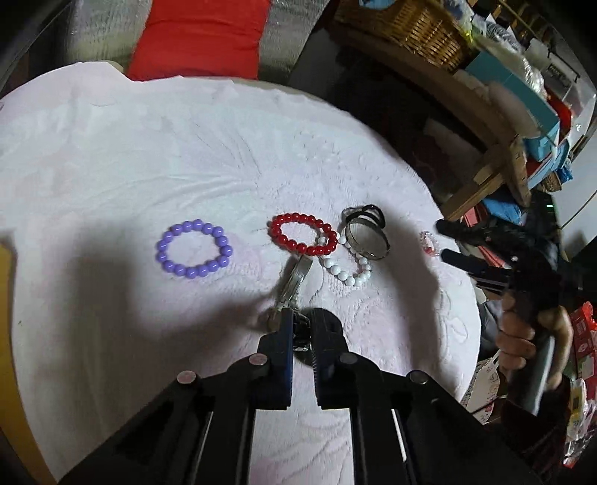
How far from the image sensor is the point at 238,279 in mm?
177

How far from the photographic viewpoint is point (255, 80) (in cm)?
51.2

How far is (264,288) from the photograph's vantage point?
0.183 meters

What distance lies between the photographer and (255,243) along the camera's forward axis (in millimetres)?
200

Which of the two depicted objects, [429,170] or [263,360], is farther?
[429,170]

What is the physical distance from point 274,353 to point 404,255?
0.832 ft

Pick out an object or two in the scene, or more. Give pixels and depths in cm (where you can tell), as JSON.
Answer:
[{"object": "red bead bracelet", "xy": [303, 238]}, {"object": "wicker basket", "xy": [406, 26]}, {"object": "pale pink embossed cloth", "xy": [130, 149], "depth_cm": 19.9}, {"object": "white pearl bracelet", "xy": [344, 274]}, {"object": "dark metal bangle", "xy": [368, 240]}, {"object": "red cushion", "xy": [197, 37]}]

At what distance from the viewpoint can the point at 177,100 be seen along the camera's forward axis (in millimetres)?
285

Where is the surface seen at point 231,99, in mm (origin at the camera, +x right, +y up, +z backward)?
(-121, 285, -332)

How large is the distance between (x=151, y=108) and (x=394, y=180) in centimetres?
44.2

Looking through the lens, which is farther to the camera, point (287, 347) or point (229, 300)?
point (229, 300)

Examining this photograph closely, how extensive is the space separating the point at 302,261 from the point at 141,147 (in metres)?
0.234

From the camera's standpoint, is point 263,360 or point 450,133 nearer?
point 263,360

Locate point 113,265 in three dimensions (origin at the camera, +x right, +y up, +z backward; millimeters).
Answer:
(-146, -8, -138)

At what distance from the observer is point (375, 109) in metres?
0.777

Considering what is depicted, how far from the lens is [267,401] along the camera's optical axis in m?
0.064

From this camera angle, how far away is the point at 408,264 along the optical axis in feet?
0.907

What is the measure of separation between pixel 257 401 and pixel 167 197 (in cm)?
19.4
